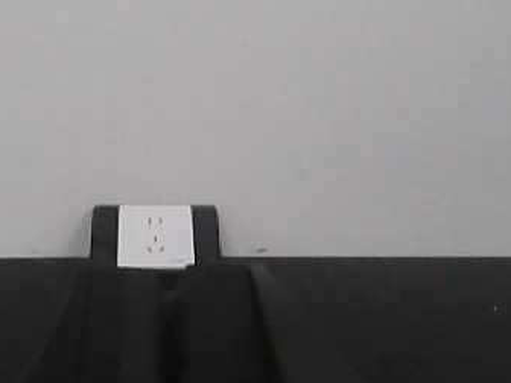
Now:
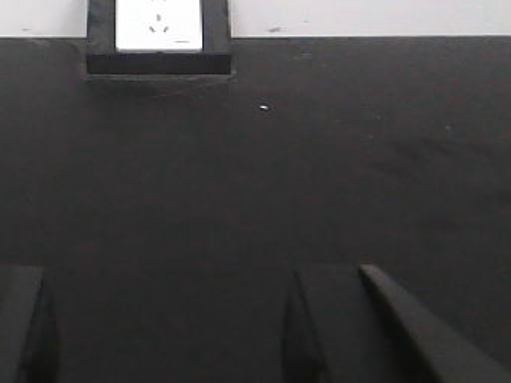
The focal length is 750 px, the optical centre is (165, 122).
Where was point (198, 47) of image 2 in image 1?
[191, 266]
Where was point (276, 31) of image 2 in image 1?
[263, 251]
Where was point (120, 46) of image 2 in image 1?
[121, 264]
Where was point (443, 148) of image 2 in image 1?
[419, 360]
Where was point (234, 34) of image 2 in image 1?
[224, 254]
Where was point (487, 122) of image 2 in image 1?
[459, 336]
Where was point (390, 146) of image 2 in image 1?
[370, 359]
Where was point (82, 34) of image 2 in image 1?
[86, 254]
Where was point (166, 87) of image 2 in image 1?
[162, 303]
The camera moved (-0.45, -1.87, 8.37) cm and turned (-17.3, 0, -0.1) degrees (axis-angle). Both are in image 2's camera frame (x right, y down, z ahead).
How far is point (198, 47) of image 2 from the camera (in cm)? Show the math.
In image 1: (191, 266)
Lens distortion: small
Corrected for the turn = (191, 266) rotated by (17.3, 0, 0.1) degrees = (191, 38)
Shift in y = 38 − 47 = -9 px, too small to triangulate
Depth ≈ 74.5 cm
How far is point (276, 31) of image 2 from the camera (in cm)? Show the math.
In image 1: (263, 251)
Lens distortion: small
Corrected for the turn = (263, 251) rotated by (17.3, 0, 0.1) degrees = (262, 23)
Shift in x = 262 − 276 = -14 px
Pixels from centre = 262 − 165 = 97 px
Depth = (focal length × move right − pixels from centre × move ahead) / shift = (750 × (-0.45) − 97 × 8.37) / (-14) = (-337.5 − 811.89) / (-14) = -1149.39 / (-14) = 82.1 cm
